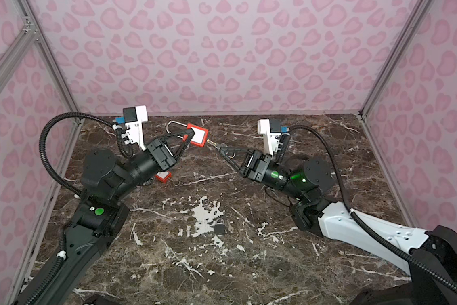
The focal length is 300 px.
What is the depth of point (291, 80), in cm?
114.9
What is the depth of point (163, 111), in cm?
126.8
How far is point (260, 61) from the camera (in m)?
1.080
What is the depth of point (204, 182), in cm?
102.6
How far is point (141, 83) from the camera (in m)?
1.151
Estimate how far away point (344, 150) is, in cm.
111.4
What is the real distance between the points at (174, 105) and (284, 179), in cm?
70.3
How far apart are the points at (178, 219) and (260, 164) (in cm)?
42.8
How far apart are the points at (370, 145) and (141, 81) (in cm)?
90.1
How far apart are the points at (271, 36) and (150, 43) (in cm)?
40.9
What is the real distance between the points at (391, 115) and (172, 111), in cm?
83.6
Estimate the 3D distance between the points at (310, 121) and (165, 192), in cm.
63.8
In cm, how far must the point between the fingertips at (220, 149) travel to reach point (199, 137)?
6.3
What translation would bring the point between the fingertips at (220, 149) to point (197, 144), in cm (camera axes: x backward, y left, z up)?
3.9, 5.1, 1.1
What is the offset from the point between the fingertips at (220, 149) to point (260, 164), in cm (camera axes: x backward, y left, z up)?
4.9, -7.9, -2.9
